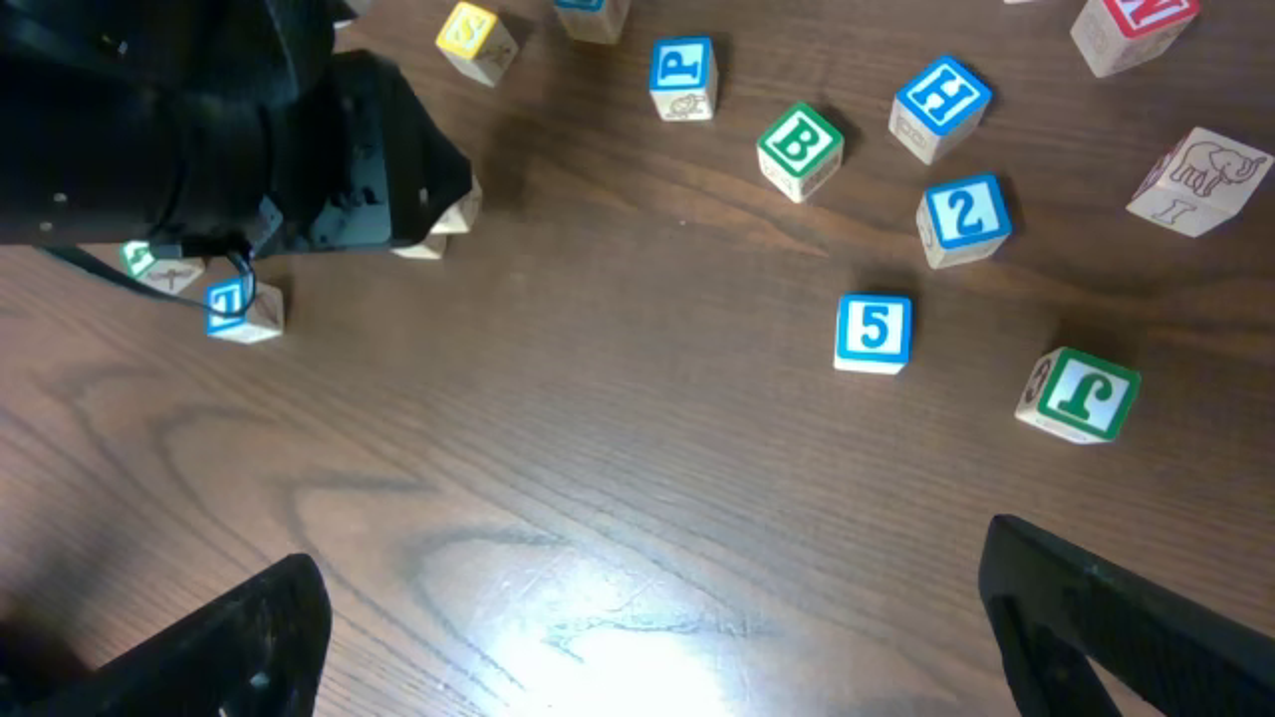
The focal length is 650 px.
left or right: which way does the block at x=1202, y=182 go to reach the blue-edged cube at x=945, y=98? left
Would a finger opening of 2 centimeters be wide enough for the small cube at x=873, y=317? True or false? false
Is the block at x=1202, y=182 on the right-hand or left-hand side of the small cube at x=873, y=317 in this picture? right
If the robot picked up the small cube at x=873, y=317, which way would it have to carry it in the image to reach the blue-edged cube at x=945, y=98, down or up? up
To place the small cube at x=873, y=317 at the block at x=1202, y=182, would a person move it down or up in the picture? up
